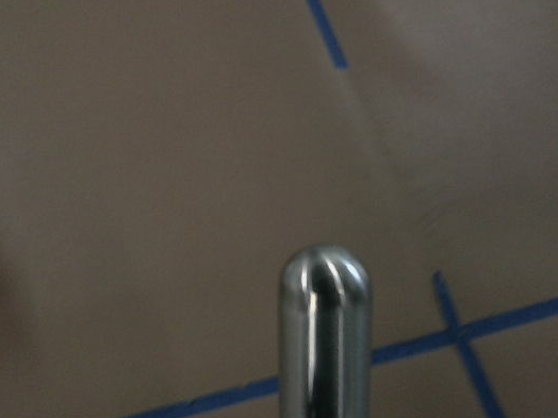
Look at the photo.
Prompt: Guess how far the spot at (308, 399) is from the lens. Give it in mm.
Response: Around 134 mm.

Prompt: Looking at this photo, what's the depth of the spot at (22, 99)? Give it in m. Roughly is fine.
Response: Around 0.42 m.

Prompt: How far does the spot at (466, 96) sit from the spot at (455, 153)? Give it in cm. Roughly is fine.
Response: Around 5 cm.

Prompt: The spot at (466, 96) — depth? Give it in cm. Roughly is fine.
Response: Around 36 cm.

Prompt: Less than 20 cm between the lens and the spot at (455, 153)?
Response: No.

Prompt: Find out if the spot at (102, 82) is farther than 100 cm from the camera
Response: No.

